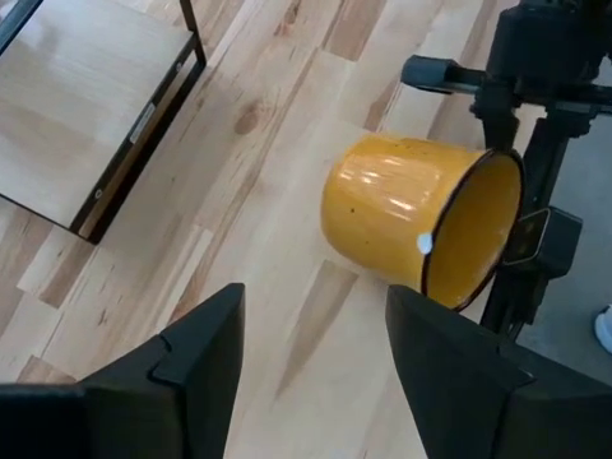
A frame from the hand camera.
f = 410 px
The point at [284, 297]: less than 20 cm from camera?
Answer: No
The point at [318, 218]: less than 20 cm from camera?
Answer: No
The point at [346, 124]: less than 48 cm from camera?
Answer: Yes
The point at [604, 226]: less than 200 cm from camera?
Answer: Yes
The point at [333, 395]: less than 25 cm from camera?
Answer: No
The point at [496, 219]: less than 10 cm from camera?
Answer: No
